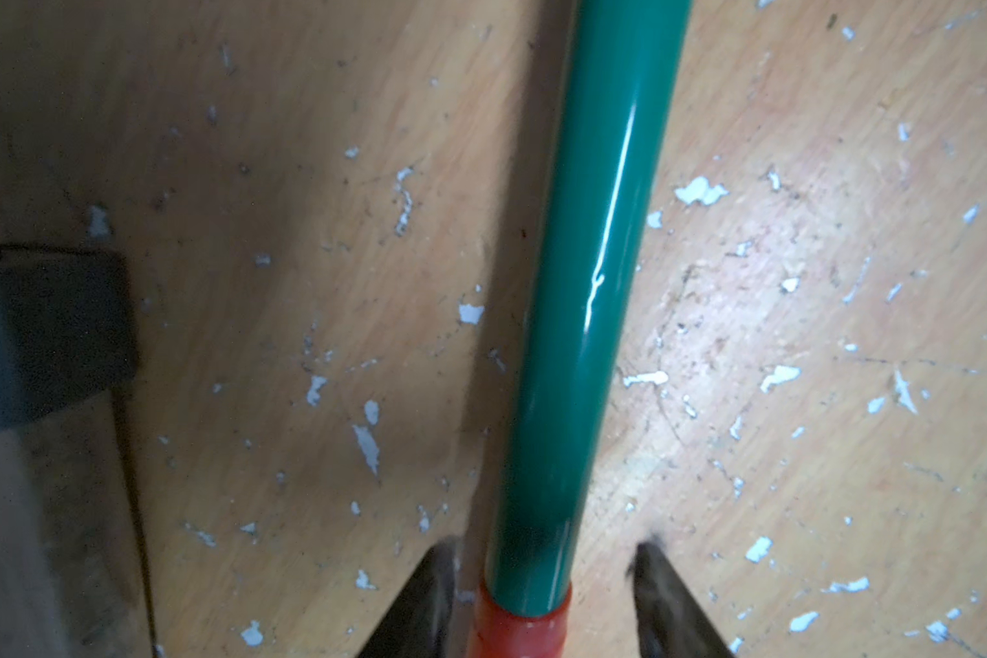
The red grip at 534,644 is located 28 millimetres from the end effector's fingertips.
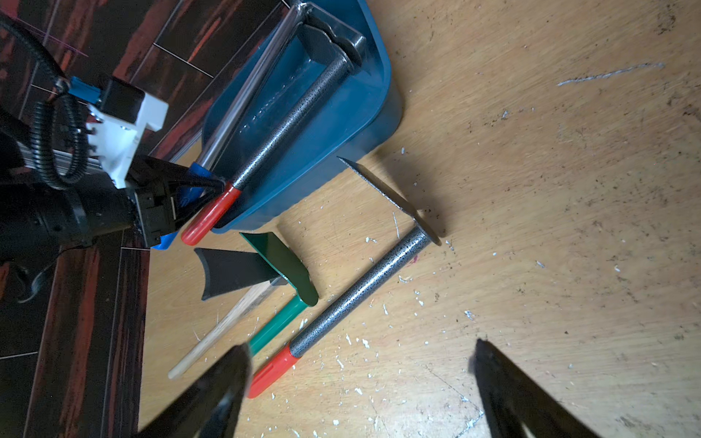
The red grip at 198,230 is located 355 millimetres from the end effector's fingertips.
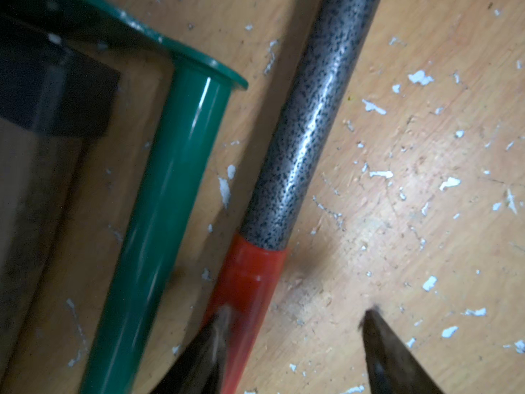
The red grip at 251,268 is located 24 millimetres from the end effector's fingertips.
